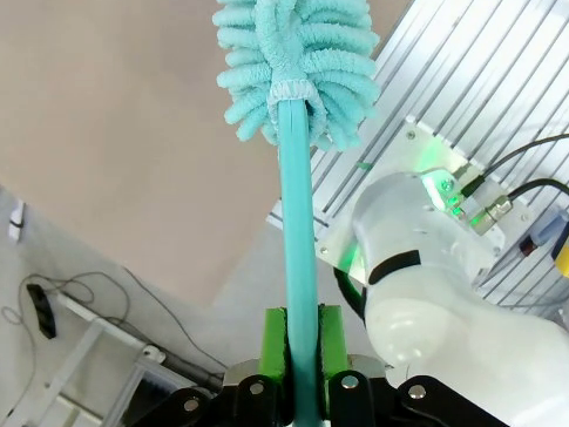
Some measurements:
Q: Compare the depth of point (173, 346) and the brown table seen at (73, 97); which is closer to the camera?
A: The brown table seen at (73, 97) is closer.
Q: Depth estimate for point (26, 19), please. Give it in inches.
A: I'd say 15.1 in.
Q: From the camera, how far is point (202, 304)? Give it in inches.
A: Depth: 20.9 in.
